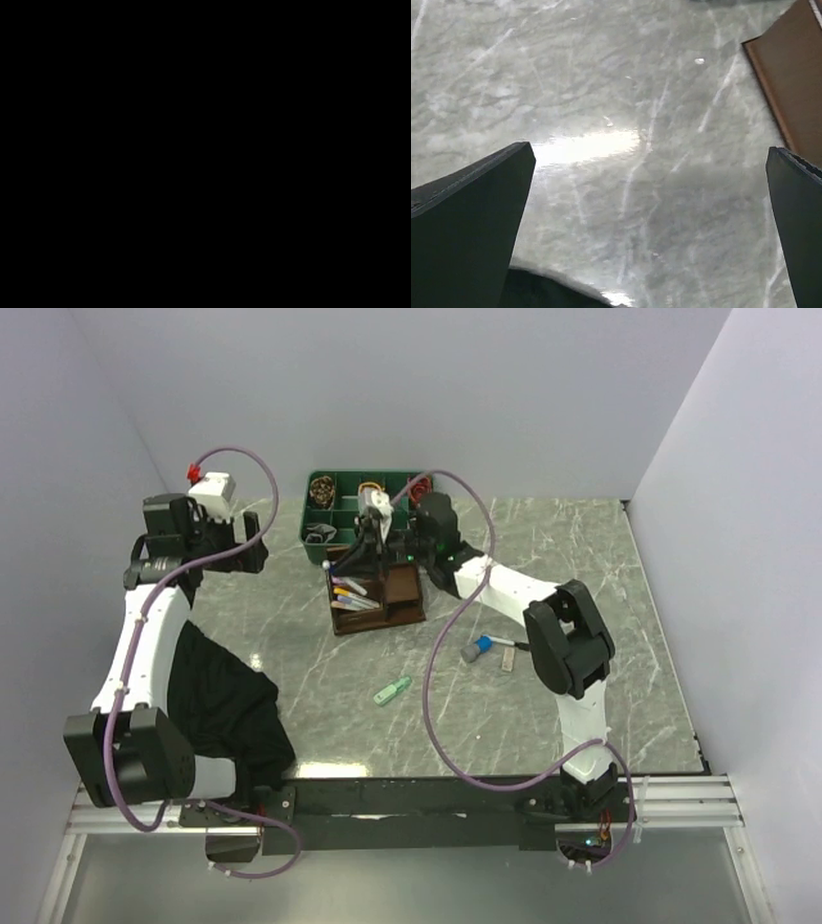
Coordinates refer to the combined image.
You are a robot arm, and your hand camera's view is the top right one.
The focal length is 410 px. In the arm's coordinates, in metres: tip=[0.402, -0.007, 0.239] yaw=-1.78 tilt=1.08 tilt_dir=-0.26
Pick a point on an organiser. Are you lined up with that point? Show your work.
Organiser: pixel (814, 87)
Where the gripper would land if it went straight down: (639, 172)
Error right in the picture ≈ 0.121 m
Error up in the picture ≈ 0.058 m
Picture right, in the arm's axes = (cos(yaw), sin(yaw)) = (cos(-1.78), sin(-1.78)) = (-0.208, -0.978)
Picture up, in the arm's axes = (-sin(yaw), cos(yaw)) = (0.978, -0.208)
Move = error right × picture right + error up × picture up = 0.121 × (-0.208, -0.978) + 0.058 × (0.978, -0.208) = (0.032, -0.130) m
Target = tip + move = (0.402, -0.007) + (0.032, -0.130) = (0.434, -0.137) m
Distance to move = √(0.032² + (-0.130)²) = 0.134 m
Lined up (within 0.02 m)? 0.134 ≥ 0.02, so no
